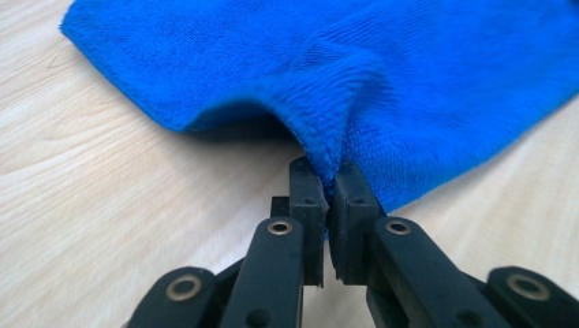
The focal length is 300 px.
| farther from lens, the spot at (372, 151) or the blue cloth at pixel (410, 82) | the blue cloth at pixel (410, 82) |
| real distance the spot at (292, 37) to the spot at (262, 148) | 7.7 centimeters |
| measured depth of the spot at (134, 48) | 17.3 centimeters |
| closer to viewer the spot at (262, 148) vs the spot at (430, 22) | the spot at (262, 148) |
